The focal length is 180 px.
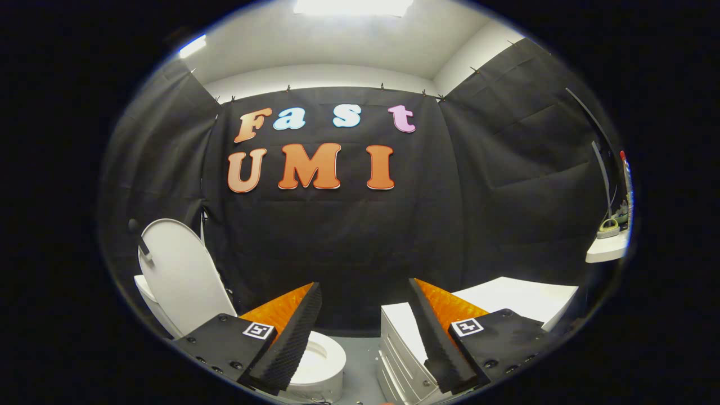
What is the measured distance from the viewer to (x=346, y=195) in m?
1.151

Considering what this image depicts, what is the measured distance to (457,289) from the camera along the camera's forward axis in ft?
3.810

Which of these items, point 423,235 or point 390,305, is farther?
point 423,235

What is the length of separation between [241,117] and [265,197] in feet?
3.193

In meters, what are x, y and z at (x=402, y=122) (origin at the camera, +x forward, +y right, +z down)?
(1.256, 0.287, -0.770)

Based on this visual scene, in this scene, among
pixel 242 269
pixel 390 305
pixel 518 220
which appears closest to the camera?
pixel 390 305

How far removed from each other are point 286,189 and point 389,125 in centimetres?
91.5

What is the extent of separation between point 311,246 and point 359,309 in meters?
0.635

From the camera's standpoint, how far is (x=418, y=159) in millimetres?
1221

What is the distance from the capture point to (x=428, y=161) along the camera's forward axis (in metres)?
1.236

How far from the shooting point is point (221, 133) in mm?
1140

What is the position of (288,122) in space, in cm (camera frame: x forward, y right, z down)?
(118.7, -58.9, -77.0)

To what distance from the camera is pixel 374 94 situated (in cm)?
128.6

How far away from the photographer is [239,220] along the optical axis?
111.1cm

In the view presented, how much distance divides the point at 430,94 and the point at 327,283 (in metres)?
2.063

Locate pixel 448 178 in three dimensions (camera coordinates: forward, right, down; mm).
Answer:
(1220, 601, -260)

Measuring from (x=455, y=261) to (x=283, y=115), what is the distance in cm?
185.2

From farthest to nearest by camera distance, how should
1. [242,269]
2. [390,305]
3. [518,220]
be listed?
[242,269] > [518,220] > [390,305]

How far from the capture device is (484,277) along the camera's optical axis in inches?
39.53

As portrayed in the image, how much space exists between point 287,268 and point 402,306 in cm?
88.8

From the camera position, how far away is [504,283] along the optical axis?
1.843 feet

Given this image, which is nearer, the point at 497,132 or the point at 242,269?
the point at 497,132
